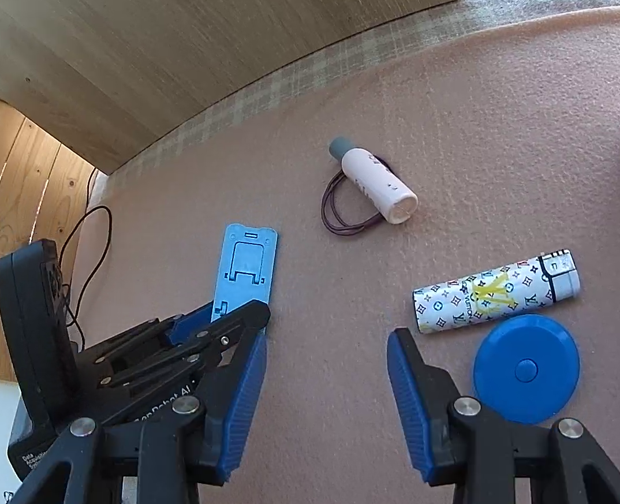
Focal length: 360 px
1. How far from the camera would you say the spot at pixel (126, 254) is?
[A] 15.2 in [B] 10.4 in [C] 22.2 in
A
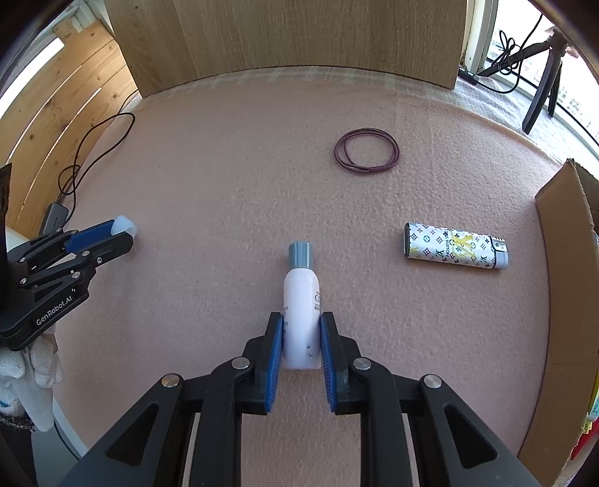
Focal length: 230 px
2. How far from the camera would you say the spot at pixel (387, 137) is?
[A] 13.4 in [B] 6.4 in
B
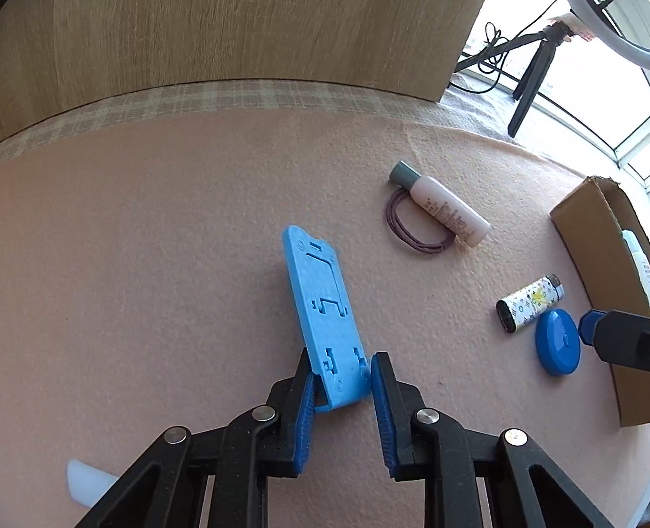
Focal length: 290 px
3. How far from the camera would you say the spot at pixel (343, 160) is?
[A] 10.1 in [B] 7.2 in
B
